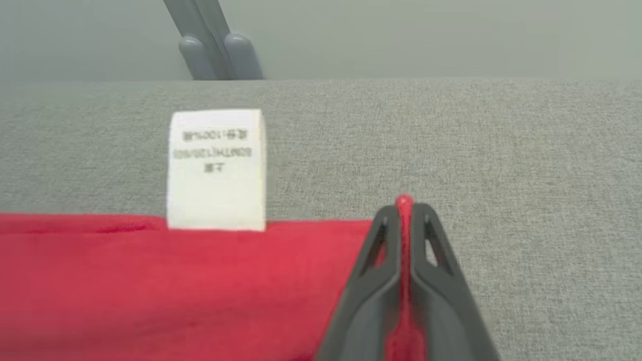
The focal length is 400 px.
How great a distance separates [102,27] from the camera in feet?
2.149

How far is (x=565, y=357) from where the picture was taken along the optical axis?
0.153m

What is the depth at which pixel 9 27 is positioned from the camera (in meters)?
0.682

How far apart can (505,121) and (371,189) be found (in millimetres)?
109

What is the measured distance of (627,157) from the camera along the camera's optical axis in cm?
21.6

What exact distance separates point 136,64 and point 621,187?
71.2cm

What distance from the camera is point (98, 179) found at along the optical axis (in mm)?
264

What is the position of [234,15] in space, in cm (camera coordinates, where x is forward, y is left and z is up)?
(60.2, 12.3, 23.9)

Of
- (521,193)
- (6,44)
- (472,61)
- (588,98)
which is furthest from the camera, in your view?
(6,44)

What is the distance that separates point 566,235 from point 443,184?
0.233ft

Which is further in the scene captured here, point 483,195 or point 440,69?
point 440,69

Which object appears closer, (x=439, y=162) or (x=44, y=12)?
(x=439, y=162)

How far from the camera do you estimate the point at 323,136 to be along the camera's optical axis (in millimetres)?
264

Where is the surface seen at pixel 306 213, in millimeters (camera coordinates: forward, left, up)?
(221, 7, -18)

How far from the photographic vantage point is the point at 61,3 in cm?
63.3

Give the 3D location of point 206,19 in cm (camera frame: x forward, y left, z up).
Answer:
(61.6, 16.5, 23.6)

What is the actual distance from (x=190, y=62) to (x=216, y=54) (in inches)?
1.66

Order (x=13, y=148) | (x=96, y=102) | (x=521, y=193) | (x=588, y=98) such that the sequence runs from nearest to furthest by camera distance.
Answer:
(x=521, y=193), (x=588, y=98), (x=13, y=148), (x=96, y=102)

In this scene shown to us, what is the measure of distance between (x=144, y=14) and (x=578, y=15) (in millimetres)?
624

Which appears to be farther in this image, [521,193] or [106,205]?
[106,205]

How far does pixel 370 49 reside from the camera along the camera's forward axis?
0.603 meters

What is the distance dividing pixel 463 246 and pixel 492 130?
95 mm

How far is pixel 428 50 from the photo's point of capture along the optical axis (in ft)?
1.922
